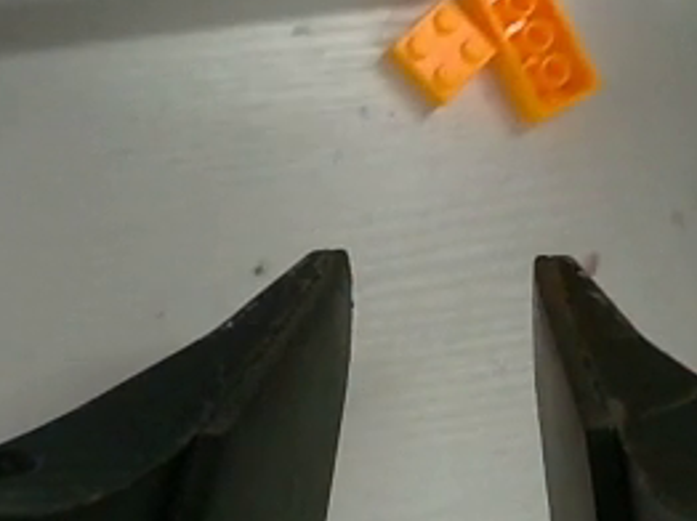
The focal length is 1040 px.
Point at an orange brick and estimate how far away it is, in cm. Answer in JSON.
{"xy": [445, 49], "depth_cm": 20.9}
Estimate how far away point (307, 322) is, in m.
0.118
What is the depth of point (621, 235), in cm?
22.7
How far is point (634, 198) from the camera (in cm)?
22.9
